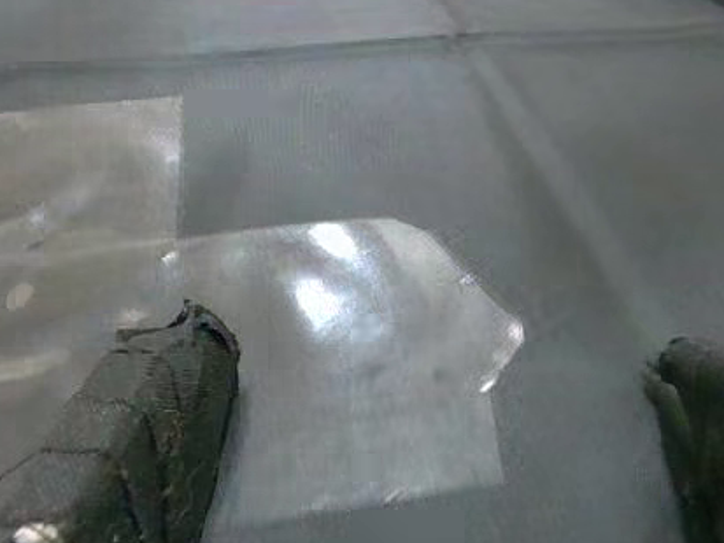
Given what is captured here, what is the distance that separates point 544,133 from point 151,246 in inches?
3.75

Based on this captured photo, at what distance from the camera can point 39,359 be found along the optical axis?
0.116m

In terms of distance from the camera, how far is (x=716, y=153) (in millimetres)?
164

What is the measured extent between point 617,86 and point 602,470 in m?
0.124

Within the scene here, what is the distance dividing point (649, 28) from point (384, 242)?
0.128m

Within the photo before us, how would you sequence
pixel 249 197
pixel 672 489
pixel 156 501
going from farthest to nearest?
pixel 249 197 > pixel 672 489 > pixel 156 501

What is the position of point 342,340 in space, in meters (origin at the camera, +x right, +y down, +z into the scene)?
(-0.003, 0.011, 0.118)

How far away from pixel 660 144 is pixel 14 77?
0.166 metres

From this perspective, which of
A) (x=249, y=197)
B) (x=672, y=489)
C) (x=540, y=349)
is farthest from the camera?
(x=249, y=197)

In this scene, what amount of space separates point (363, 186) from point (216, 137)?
0.041 meters

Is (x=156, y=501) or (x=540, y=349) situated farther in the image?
(x=540, y=349)

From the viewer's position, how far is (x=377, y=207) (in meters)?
0.146

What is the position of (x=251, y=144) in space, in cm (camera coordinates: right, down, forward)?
(-2.5, -2.9, 16.6)

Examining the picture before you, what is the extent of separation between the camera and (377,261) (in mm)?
132

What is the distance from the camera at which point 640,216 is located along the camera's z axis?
0.478 ft

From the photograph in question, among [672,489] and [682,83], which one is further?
[682,83]

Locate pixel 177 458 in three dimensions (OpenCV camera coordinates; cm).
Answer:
(-2.0, 2.1, 8.1)

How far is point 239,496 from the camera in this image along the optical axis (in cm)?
9.6

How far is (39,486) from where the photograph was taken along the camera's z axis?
63 mm

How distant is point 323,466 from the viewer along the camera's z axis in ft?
0.331

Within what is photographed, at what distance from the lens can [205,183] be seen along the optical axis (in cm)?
15.5

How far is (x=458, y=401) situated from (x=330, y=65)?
4.68 inches

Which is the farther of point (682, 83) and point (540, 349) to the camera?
point (682, 83)
